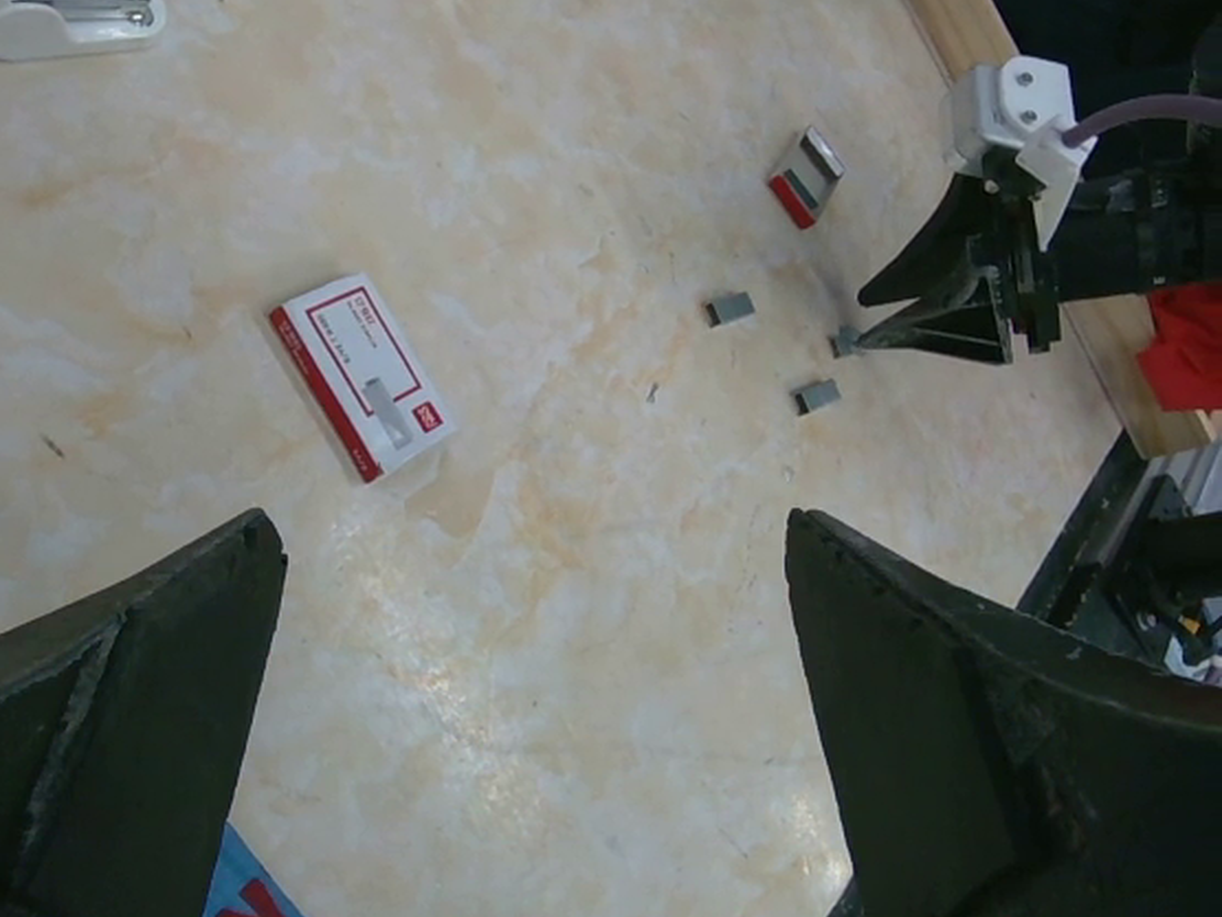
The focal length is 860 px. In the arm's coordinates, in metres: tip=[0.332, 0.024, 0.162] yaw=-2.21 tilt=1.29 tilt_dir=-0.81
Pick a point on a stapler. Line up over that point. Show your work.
Stapler: at (27, 9)
Where the gripper would land: (291, 637)
Offset right in the picture ~ -0.110 m
Offset up in the picture ~ 0.173 m
Picture right, in the arm's axes = (cos(yaw), sin(yaw)) = (cos(-2.21), sin(-2.21)) = (-0.597, -0.803)
Picture up, in the arm's axes = (-sin(yaw), cos(yaw)) = (0.803, -0.597)
Move = offset right * picture right + offset up * picture up = -0.110 * (-0.597, -0.803) + 0.173 * (0.803, -0.597) = (0.205, -0.015) m
Target = tip + move = (0.332, 0.024) + (0.205, -0.015) = (0.537, 0.009) m
Length of the move = sqrt(0.205**2 + (-0.015)**2) = 0.206 m
Already lined up (within 0.02 m)? 0.206 >= 0.02, so no
